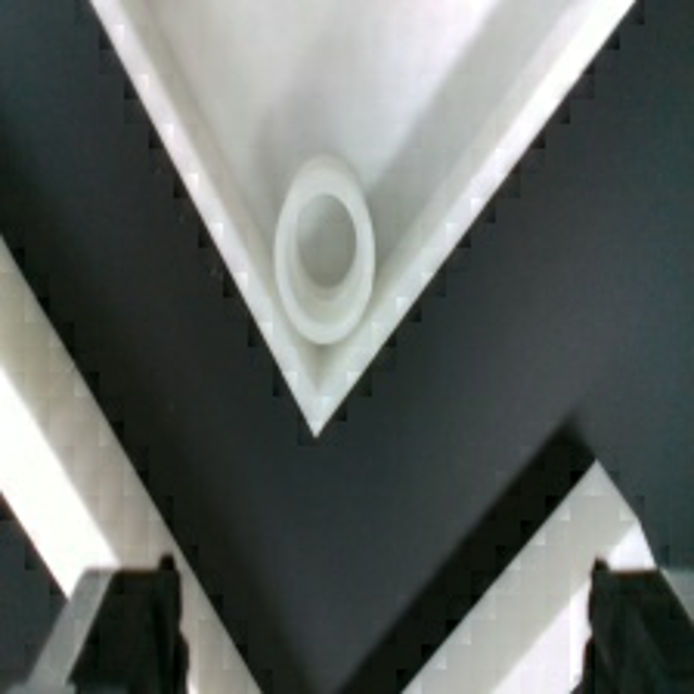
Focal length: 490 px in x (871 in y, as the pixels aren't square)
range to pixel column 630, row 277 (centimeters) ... 19.4
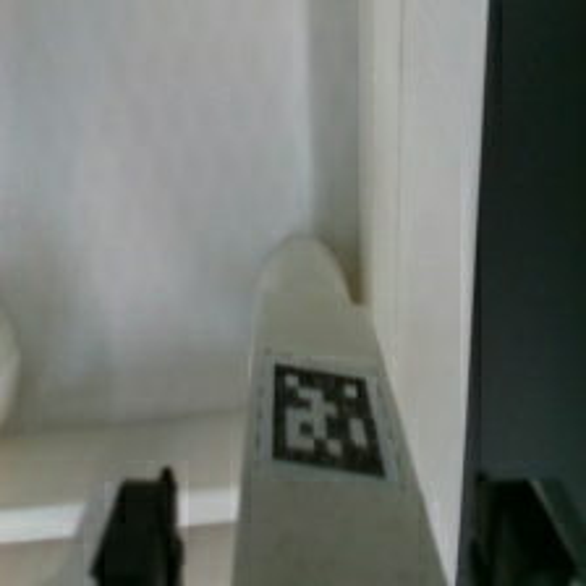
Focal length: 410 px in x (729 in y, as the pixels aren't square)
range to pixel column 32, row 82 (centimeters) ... 12.4
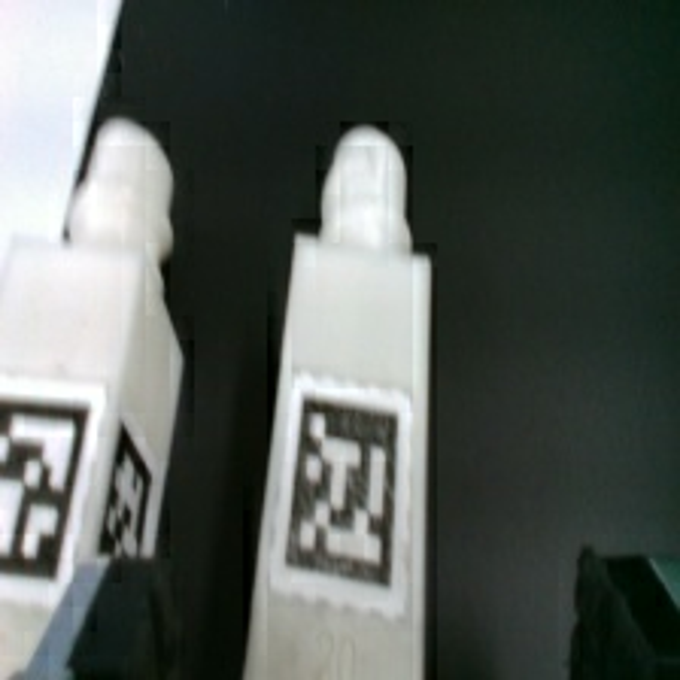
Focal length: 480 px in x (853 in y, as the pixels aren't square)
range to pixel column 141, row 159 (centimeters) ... 12.2
